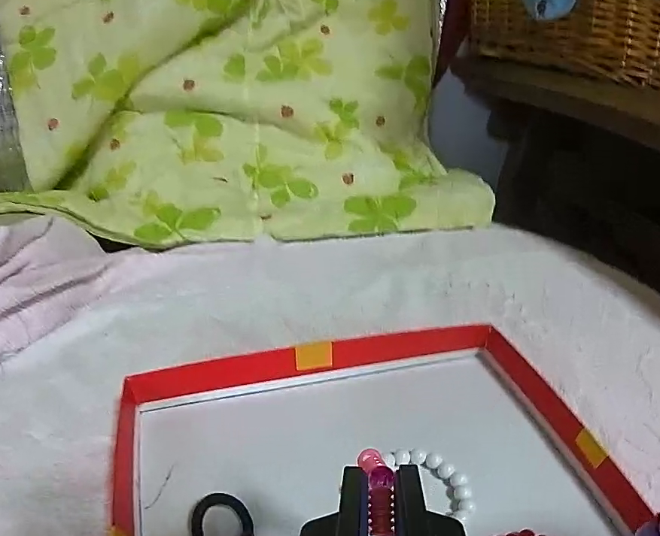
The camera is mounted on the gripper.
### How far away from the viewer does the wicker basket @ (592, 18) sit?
~0.491 m

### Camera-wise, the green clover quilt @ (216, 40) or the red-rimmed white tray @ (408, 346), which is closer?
The red-rimmed white tray

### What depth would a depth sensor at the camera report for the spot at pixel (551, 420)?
~0.265 m

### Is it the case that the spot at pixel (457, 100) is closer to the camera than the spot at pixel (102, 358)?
No

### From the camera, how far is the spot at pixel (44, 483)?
~0.221 m

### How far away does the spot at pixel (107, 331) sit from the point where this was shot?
~0.377 m

